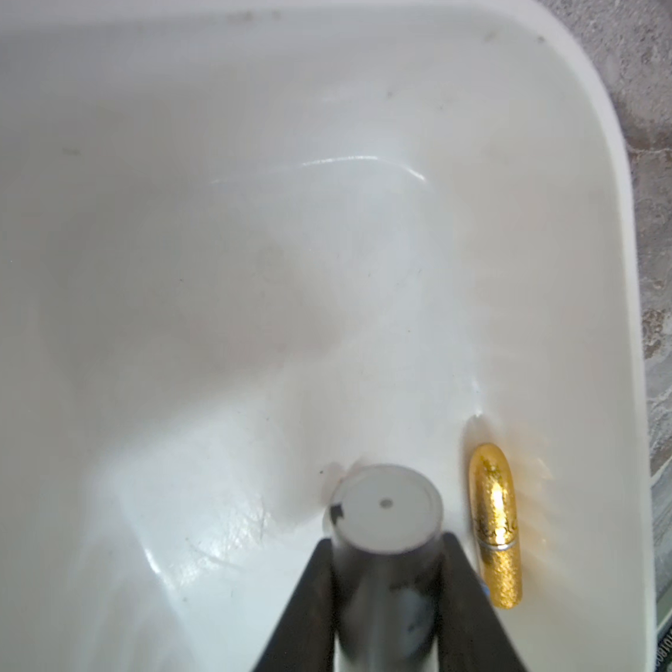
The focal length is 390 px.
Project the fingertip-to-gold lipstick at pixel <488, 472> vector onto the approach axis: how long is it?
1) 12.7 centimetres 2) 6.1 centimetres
2

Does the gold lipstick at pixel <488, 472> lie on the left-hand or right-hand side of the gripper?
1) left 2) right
2

